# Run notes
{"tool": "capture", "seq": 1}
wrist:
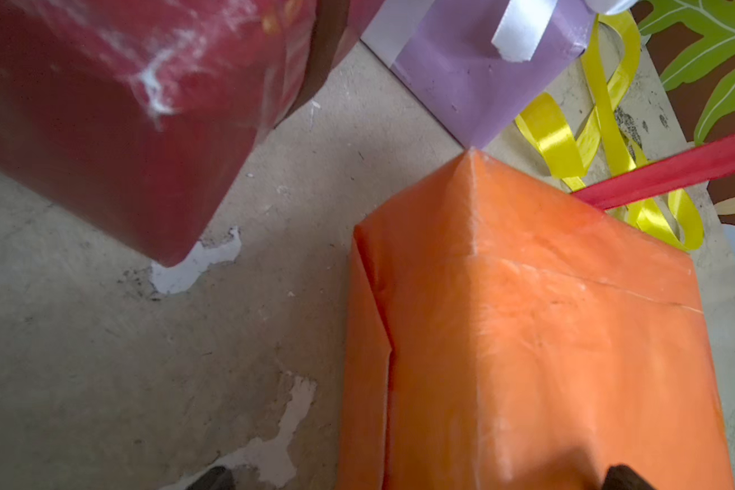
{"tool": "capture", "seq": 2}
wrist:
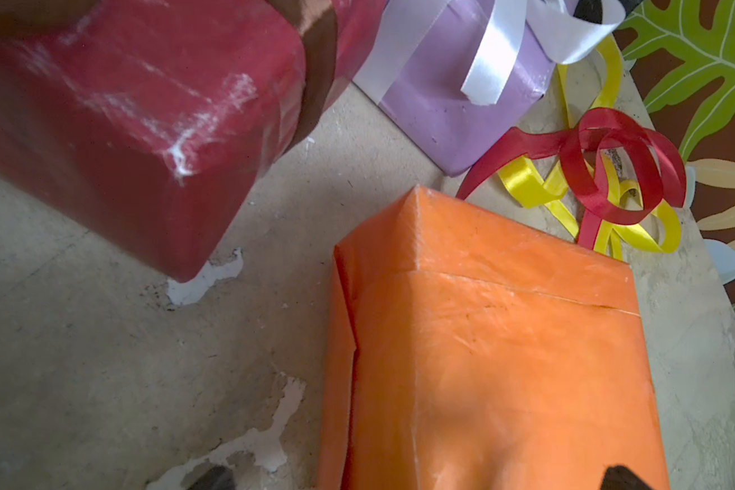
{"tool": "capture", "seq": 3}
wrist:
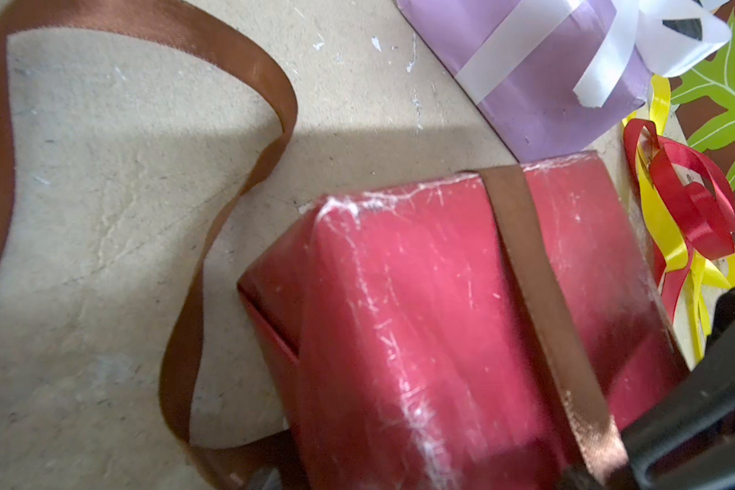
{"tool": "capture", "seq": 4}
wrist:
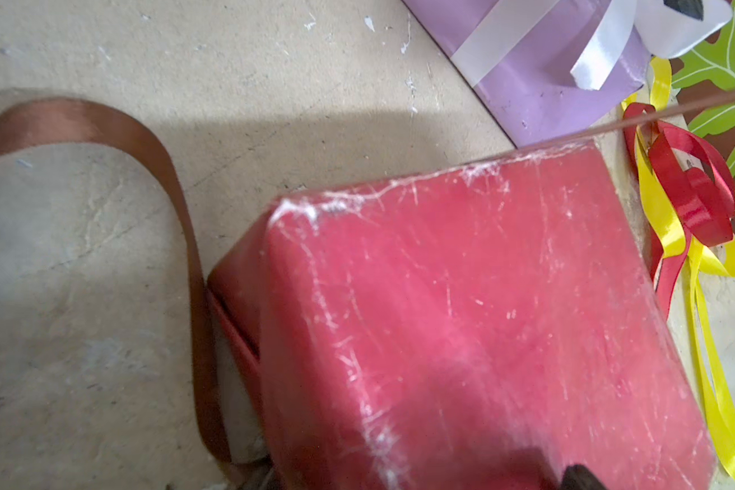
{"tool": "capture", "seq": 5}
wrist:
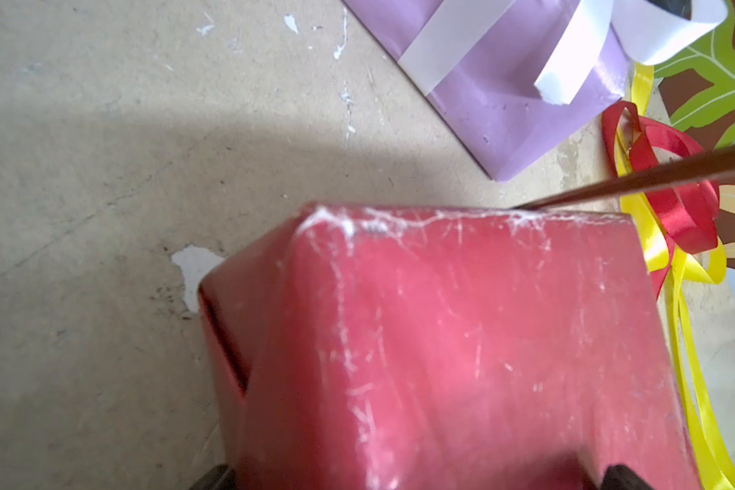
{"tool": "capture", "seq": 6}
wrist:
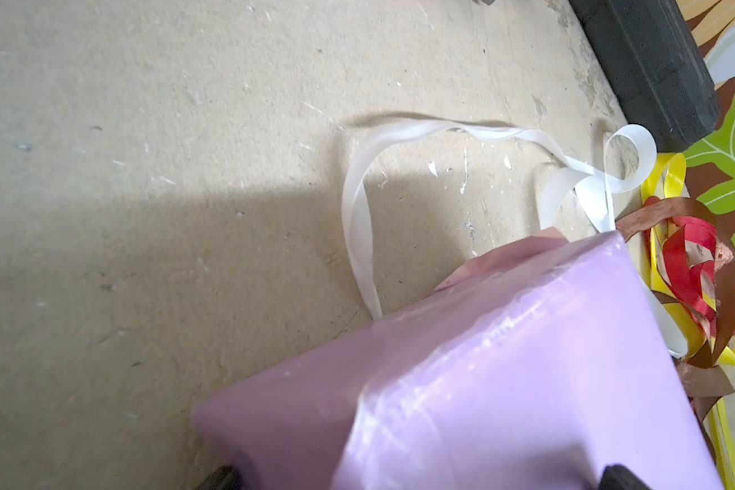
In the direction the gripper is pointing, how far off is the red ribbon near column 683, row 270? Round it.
approximately 28 centimeters

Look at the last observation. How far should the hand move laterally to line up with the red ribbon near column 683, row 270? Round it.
right by 27 centimeters

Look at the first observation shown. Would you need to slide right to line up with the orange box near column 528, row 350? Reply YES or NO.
YES

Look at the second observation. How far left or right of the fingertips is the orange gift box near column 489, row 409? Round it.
right by 2 centimeters

